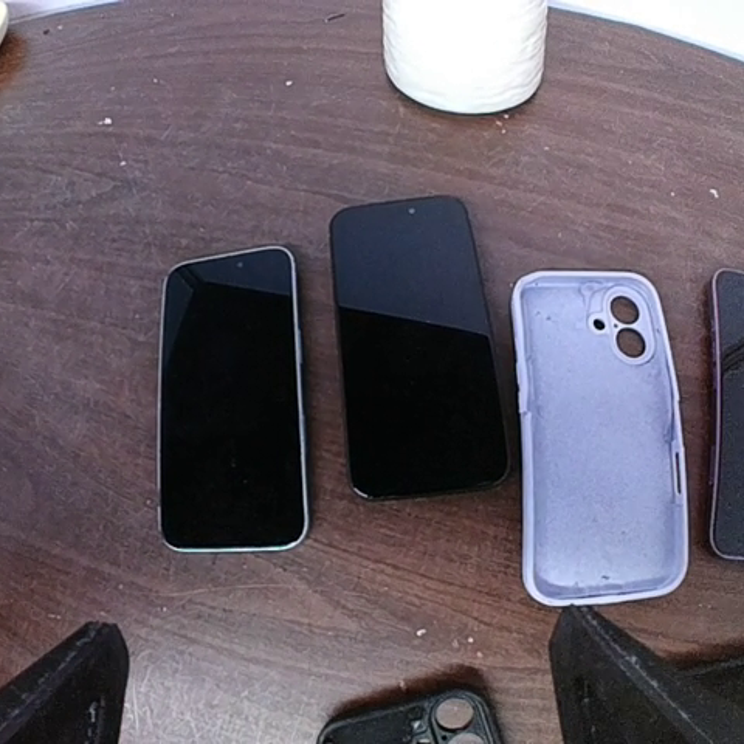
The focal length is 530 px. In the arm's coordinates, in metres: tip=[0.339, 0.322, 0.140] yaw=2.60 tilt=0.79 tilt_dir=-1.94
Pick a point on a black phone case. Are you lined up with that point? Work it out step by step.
Black phone case: at (409, 721)
Going straight down, the gripper lands at: (390, 600)
Gap right in the image ≈ 0.007 m
Gap up in the image ≈ -0.055 m
Image right, in the arm's axes = (cos(yaw), sin(yaw)) = (cos(2.60), sin(2.60)) = (-0.857, 0.516)
Image up, in the arm's axes = (-sin(yaw), cos(yaw)) = (-0.516, -0.857)
Move = gap right × image right + gap up × image up = 0.007 × (-0.857, 0.516) + (-0.055) × (-0.516, -0.857) = (0.022, 0.051) m
New position = tip + move = (0.339, 0.322) + (0.022, 0.051) = (0.361, 0.373) m
Length of the move = √(0.022² + 0.051²) = 0.056 m
Lined up (within 0.02 m)? 0.056 ≥ 0.02, so no
